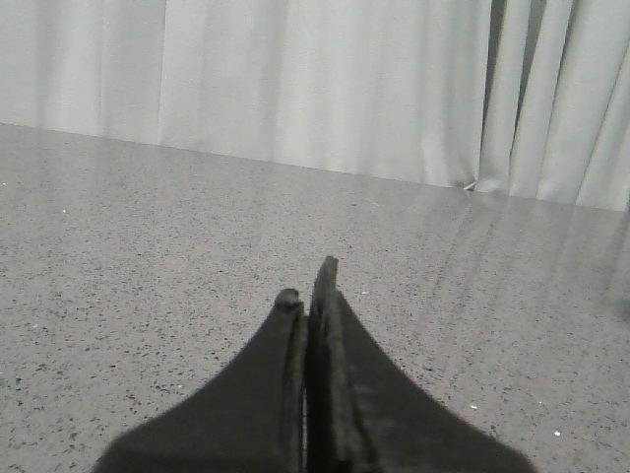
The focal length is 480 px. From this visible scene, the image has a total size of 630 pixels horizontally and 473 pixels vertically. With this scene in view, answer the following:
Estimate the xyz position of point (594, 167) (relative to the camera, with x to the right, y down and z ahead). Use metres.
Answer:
(0.464, -0.079, 0.812)

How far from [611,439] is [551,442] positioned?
0.038 meters

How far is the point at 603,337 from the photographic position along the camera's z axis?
37.3cm

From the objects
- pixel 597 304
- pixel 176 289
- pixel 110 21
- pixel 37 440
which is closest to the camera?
pixel 37 440

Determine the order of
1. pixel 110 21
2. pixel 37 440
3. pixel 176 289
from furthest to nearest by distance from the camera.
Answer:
pixel 110 21
pixel 176 289
pixel 37 440

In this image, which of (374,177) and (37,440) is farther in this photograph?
(374,177)

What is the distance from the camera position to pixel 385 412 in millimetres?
69

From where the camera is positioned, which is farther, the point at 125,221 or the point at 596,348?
the point at 125,221

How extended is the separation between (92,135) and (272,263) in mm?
513

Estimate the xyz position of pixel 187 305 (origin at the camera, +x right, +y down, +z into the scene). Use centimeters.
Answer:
(-8.7, 6.2, 32.7)

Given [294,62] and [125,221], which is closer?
[125,221]

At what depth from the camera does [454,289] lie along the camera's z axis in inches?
16.44

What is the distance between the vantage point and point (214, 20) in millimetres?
727

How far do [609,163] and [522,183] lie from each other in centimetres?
14.7

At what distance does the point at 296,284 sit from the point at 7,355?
0.638ft

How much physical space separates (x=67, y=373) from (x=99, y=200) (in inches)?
11.37

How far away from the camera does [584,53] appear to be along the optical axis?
2.470ft

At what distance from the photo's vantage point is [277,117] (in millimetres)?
776

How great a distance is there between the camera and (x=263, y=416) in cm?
6.5

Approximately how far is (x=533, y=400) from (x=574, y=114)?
2.085 feet

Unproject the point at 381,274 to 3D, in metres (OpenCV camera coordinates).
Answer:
(0.058, 0.053, 0.425)

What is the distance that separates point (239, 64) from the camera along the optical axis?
748 millimetres

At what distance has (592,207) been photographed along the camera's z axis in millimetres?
825
